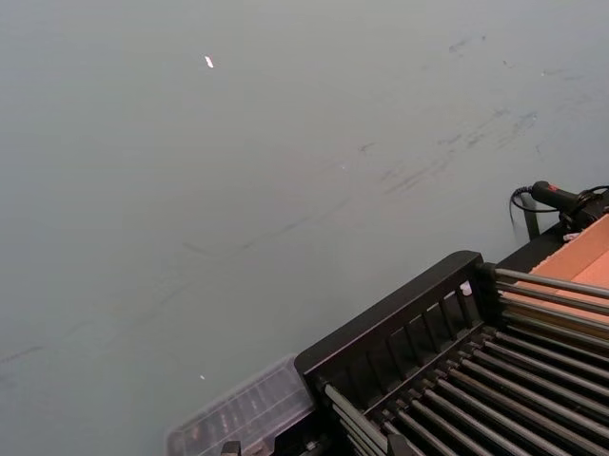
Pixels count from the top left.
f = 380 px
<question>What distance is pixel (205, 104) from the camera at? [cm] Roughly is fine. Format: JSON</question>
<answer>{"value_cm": 39}</answer>
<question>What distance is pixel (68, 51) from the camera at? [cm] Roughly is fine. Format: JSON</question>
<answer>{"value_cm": 34}</answer>
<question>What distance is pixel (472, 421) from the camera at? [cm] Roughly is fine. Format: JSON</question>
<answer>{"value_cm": 32}</answer>
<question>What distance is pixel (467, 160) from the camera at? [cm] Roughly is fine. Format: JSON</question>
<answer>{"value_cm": 54}</answer>
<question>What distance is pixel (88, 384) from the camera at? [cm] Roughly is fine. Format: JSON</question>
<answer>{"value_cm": 42}</answer>
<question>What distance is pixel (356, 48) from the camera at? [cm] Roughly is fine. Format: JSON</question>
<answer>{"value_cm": 42}</answer>
